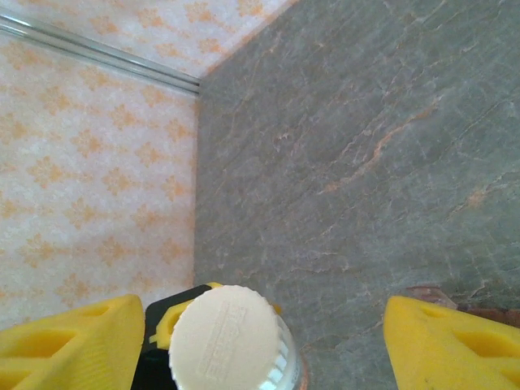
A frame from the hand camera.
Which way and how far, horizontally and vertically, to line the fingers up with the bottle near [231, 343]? left: 1.1 centimetres, down: 2.2 centimetres
